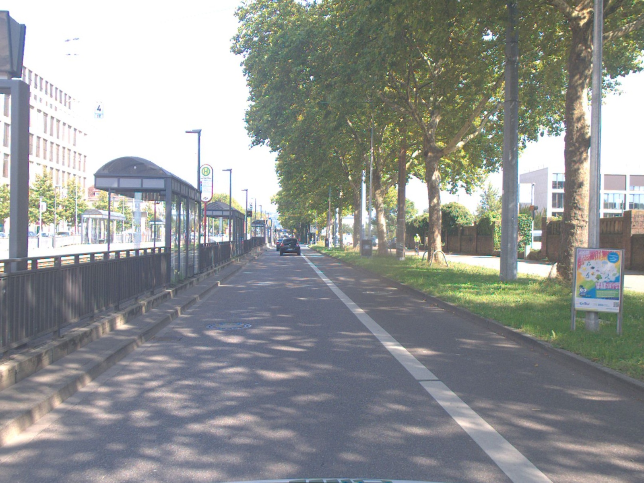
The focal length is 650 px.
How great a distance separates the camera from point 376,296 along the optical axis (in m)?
16.7

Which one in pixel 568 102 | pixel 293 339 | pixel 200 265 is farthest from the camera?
pixel 568 102

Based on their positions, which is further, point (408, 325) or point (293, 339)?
point (408, 325)

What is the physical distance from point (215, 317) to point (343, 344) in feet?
13.6

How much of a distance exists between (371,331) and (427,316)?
2.26 meters

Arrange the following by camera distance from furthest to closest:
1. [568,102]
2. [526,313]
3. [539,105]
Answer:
[568,102] → [539,105] → [526,313]

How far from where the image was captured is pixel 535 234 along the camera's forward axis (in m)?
43.3

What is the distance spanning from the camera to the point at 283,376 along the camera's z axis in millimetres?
7181

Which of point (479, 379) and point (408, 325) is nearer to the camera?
point (479, 379)

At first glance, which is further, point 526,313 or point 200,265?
point 200,265

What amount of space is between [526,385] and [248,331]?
503 centimetres

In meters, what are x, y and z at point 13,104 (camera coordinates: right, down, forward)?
(-3.27, -1.39, 6.81)

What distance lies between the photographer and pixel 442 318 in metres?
12.1

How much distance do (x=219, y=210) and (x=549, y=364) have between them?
29500mm

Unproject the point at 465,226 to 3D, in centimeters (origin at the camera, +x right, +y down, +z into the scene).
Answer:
(1247, -129, 5668)

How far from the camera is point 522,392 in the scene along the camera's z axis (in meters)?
6.56

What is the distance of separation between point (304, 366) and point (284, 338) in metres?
2.04

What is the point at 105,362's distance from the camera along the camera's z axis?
753 centimetres

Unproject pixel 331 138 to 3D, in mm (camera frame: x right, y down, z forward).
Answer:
(711, -7093, 47049)

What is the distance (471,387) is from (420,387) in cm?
53

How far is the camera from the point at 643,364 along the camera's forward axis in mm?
7373

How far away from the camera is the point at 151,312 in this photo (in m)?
12.1

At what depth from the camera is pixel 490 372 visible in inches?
291
